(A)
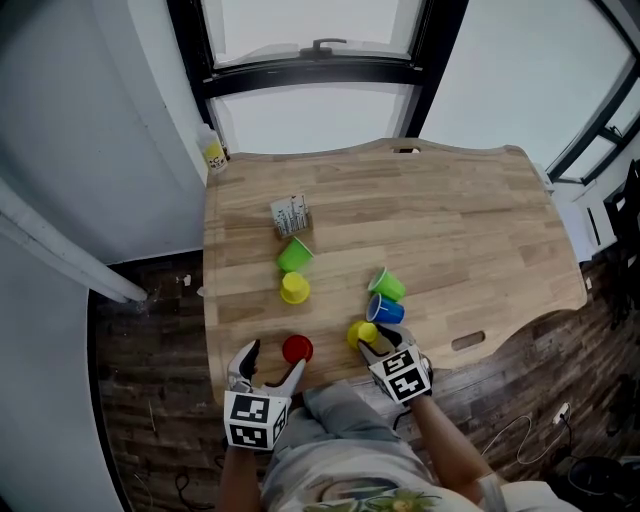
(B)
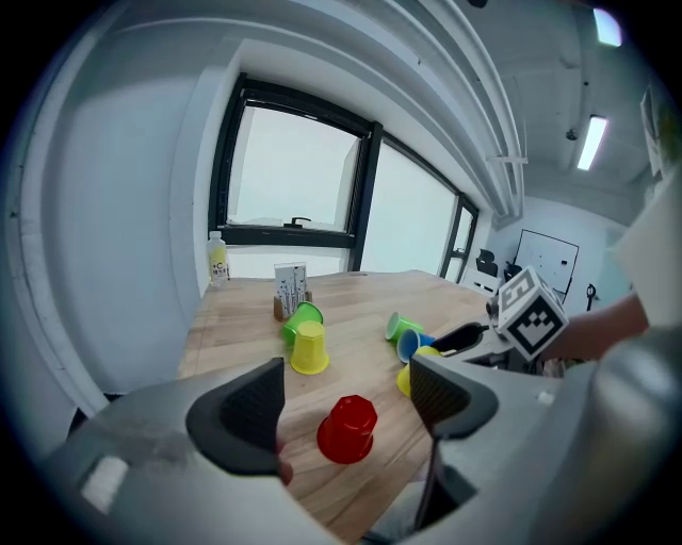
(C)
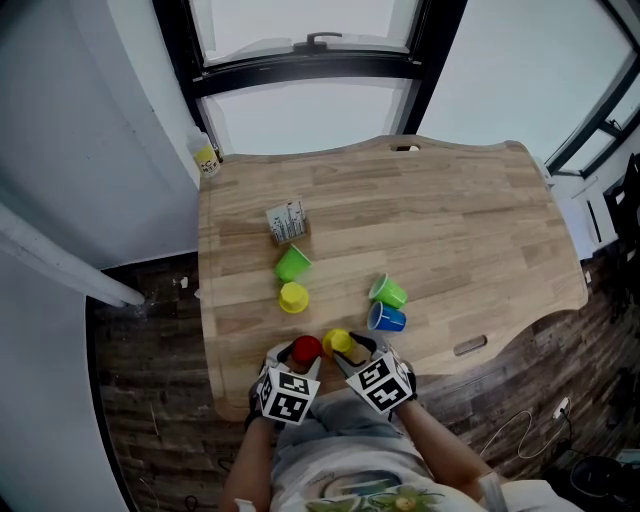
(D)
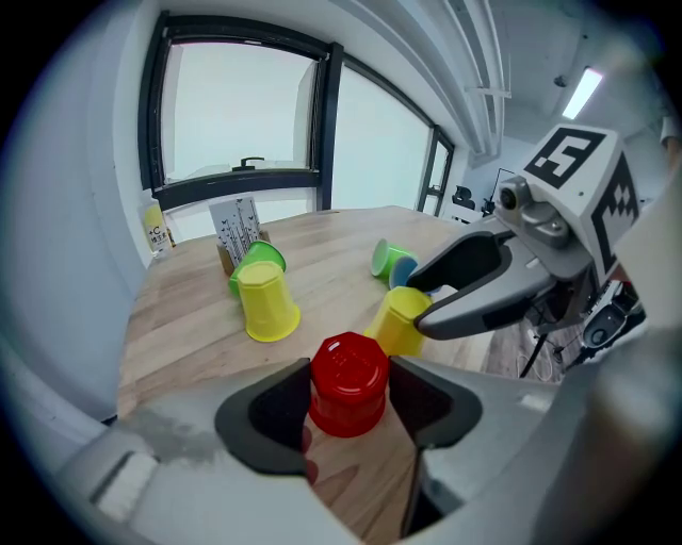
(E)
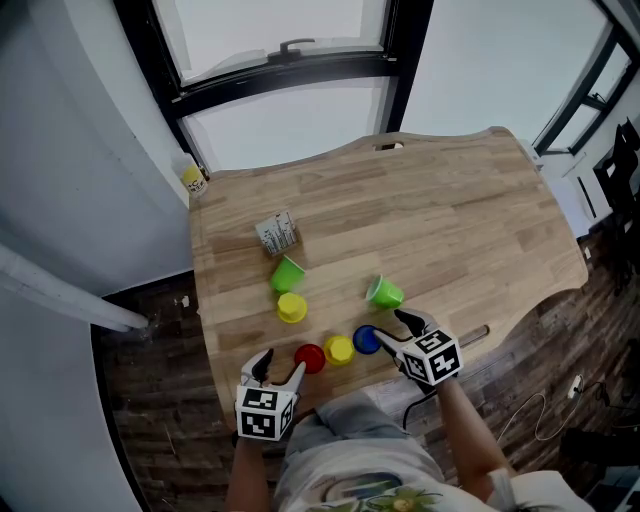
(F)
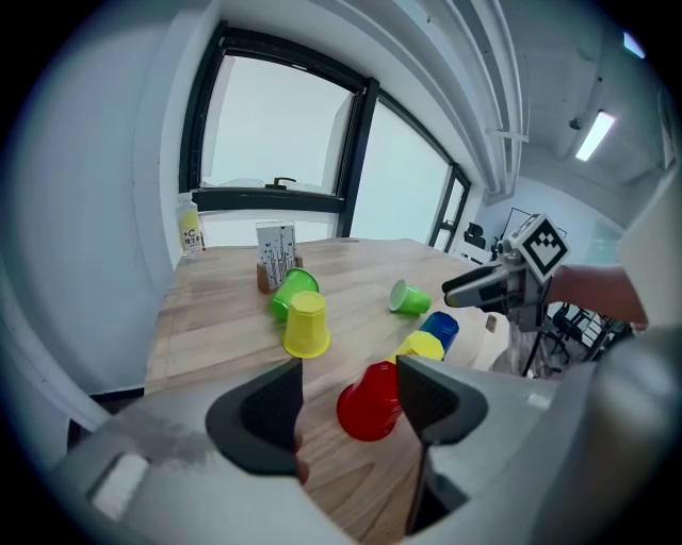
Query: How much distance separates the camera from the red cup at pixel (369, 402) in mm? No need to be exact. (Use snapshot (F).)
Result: 116
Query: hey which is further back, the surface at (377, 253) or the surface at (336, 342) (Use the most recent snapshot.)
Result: surface at (377, 253)
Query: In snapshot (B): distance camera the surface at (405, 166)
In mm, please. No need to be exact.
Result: 1208
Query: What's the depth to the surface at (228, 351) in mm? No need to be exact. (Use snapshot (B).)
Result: 261
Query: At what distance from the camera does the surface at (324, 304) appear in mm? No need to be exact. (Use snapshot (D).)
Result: 235
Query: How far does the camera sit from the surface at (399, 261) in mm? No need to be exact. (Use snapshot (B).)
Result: 1529
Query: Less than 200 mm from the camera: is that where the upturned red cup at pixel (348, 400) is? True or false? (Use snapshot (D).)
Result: True.
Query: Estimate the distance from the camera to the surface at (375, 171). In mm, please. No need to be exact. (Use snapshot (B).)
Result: 998
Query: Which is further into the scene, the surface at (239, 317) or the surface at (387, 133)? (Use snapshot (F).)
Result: surface at (387, 133)
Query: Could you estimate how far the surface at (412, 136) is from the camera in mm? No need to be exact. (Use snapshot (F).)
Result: 1093
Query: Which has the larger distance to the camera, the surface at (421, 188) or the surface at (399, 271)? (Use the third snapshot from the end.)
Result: surface at (421, 188)
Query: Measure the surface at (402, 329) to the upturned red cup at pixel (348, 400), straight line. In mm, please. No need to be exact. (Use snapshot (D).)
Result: 70
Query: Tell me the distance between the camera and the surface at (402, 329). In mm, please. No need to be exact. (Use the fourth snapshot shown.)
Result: 126
